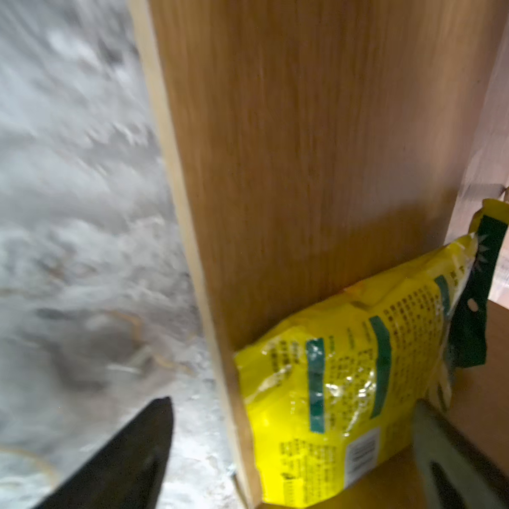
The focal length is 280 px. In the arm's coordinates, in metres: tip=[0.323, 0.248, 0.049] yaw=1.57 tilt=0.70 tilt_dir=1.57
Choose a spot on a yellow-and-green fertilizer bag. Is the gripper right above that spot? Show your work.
Yellow-and-green fertilizer bag: pixel (337, 373)
Spot straight below the gripper: (289, 407)
Gap right in the image ≈ 0.015 m
Gap up in the image ≈ 0.009 m
Image right, in the arm's axes = (cos(yaw), sin(yaw)) = (cos(1.57), sin(1.57)) = (0.001, 1.000)
Image up, in the arm's axes = (-sin(yaw), cos(yaw)) = (-1.000, 0.001)
Move = gap right · image right + gap up · image up = 0.015 · (0.001, 1.000) + 0.009 · (-1.000, 0.001) = (-0.009, 0.015) m
Target = tip + move = (0.323, 0.248) + (-0.009, 0.015) = (0.314, 0.263) m
Length of the move = √((-0.009)² + 0.015²) = 0.017 m
Lined up (within 0.02 m)? 0.017 < 0.02, so yes
